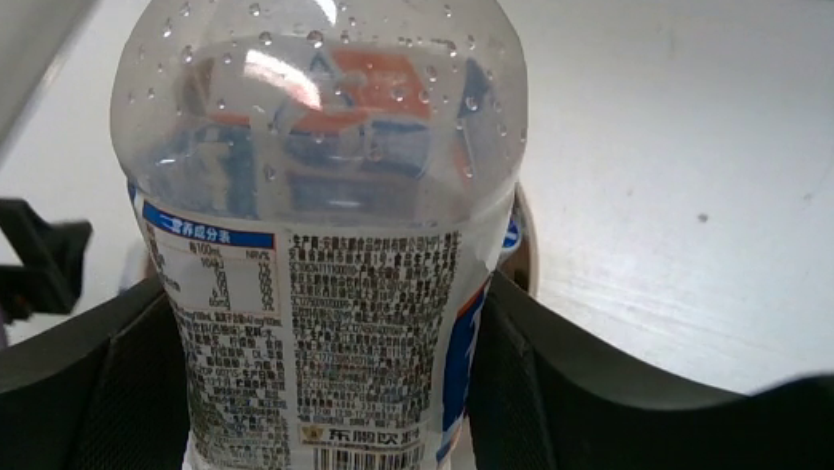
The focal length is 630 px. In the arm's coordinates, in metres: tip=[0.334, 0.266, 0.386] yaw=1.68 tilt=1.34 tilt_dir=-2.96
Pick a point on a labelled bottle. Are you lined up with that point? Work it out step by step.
Labelled bottle: at (349, 213)
Spot straight below the gripper: (335, 261)
Offset right in the image ≈ 0.022 m
Offset up in the image ≈ -0.012 m (measured parallel to the ground, though from here the point appears above the landing spot)
Image right, in the arm's axes = (cos(yaw), sin(yaw)) = (cos(1.68), sin(1.68)) = (-0.109, 0.994)
Image up, in the arm's axes = (-sin(yaw), cos(yaw)) = (-0.994, -0.109)
Move = offset right · image right + offset up · image up = 0.022 · (-0.109, 0.994) + (-0.012) · (-0.994, -0.109) = (0.010, 0.023) m
Target = tip + move = (0.334, 0.266) + (0.010, 0.023) = (0.344, 0.289) m
Length of the move = √(0.010² + 0.023²) = 0.025 m
Lined up (within 0.02 m)? 0.025 ≥ 0.02, so no
